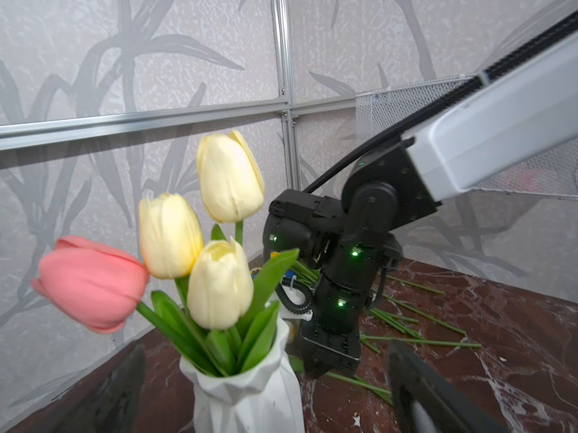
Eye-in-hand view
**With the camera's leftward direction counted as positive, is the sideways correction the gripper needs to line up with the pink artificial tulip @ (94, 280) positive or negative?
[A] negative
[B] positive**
B

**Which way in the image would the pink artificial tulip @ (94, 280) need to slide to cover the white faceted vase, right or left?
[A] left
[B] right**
B

